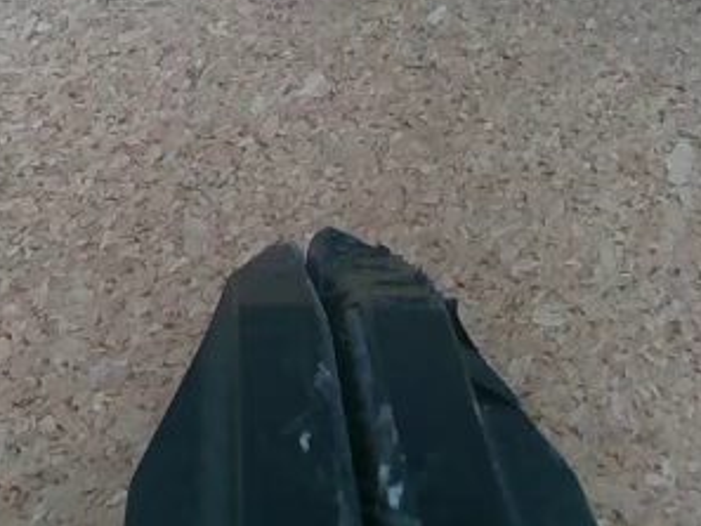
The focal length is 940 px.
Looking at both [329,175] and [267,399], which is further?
[329,175]

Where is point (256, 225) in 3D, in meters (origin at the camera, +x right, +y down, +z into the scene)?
(-0.012, -0.005, 0.112)

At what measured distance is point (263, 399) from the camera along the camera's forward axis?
0.070 m

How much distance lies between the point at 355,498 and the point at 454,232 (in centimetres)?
5.6

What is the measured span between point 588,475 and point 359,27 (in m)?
0.072

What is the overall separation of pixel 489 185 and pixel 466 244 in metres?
0.011

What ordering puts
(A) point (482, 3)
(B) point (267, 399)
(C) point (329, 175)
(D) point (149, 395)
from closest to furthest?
1. (B) point (267, 399)
2. (D) point (149, 395)
3. (C) point (329, 175)
4. (A) point (482, 3)

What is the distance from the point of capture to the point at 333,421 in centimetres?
6.8

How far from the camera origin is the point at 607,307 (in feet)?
0.361

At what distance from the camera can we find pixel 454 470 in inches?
2.59

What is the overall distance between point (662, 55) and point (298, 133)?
0.056 m

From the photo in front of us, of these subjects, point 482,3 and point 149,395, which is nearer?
point 149,395

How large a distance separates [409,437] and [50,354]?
48 millimetres

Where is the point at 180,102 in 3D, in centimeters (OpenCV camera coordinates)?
(-2.3, -2.2, 12.3)

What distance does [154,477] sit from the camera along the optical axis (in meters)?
0.068

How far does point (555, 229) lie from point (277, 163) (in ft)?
0.115

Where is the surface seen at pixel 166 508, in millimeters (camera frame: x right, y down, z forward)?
(-13, 17, 63)

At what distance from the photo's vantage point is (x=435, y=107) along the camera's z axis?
5.03 inches

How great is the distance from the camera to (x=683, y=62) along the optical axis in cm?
13.8

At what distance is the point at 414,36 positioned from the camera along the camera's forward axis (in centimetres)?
13.6

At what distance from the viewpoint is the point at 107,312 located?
102 mm

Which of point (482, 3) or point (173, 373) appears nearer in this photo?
point (173, 373)

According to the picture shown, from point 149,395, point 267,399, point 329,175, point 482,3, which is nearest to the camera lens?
point 267,399
